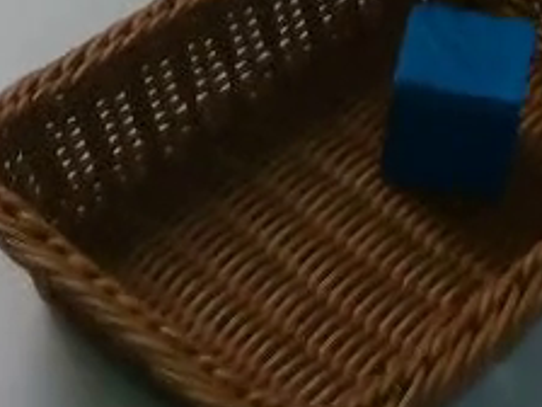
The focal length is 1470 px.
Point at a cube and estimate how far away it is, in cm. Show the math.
Location: (460, 95)
Edges: (441, 192), (473, 13)
Size in the image = sqrt((473 - 441)^2 + (192 - 13)^2) = 182 px
Actual size: about 7.0 cm
Depth = focal length * actual size / size in the image = 1470 * 7.0 / 182 = 56.5 cm
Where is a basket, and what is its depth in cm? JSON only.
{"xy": [173, 15], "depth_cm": 56.5}
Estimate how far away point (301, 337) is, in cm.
52.8
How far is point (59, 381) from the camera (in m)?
0.524
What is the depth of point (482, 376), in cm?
53.4
